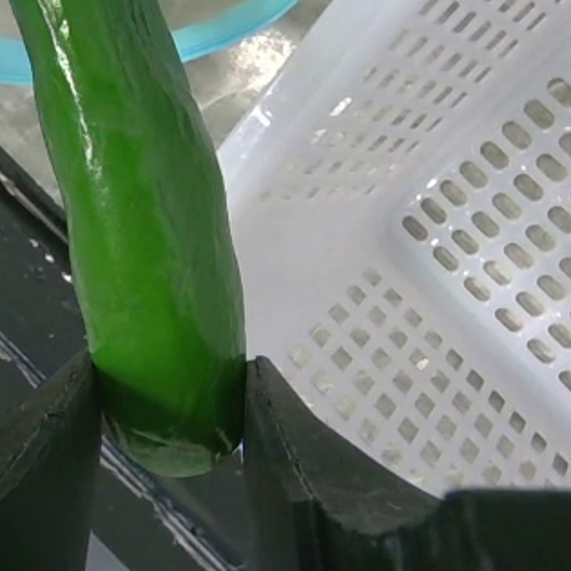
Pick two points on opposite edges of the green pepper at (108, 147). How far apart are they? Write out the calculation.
Actual span ~ 2.7 cm
Edges: (50, 166), (201, 119)
Apparent span = sqrt((201 - 50)**2 + (166 - 119)**2) = 158 px
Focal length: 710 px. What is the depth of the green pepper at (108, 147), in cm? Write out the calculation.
Depth = focal length * actual span / apparent span = 710 * 2.7 / 158 = 12.1 cm
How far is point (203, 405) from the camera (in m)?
0.131
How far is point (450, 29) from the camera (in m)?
0.179
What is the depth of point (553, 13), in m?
0.215
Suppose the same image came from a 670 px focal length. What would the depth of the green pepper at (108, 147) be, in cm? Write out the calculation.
Depth = focal length * actual span / apparent span = 670 * 2.7 / 158 = 11.4 cm
